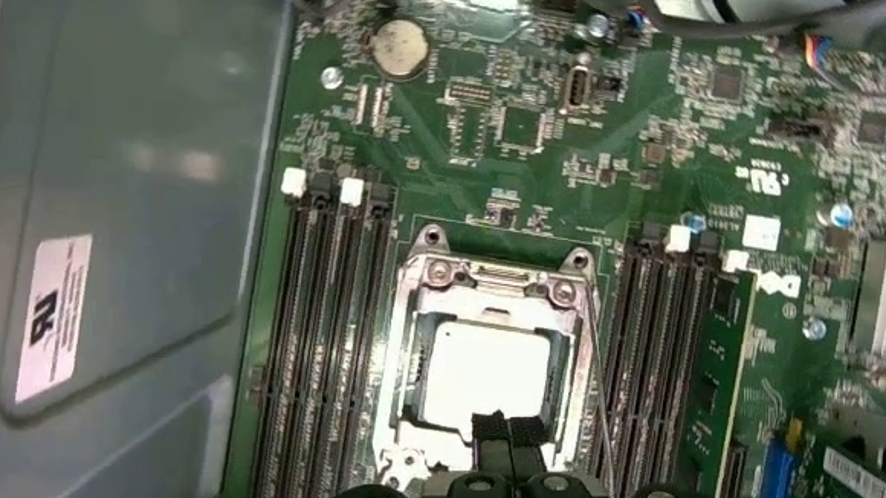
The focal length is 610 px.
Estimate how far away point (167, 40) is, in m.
0.139
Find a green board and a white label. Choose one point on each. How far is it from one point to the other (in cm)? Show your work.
Green board: at (720, 132), depth ≈ 22.7 cm
White label: at (54, 307), depth ≈ 11.5 cm
Gap in the image plane ≈ 18.0 cm
Depth gap = 22.7 - 11.5 = 11.2 cm
Straight-line distance = √(gap in the image plane² + depth gap²) = √(18.0² + 11.2²) = 21.2 cm
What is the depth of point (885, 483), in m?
0.173
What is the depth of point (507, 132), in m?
0.226
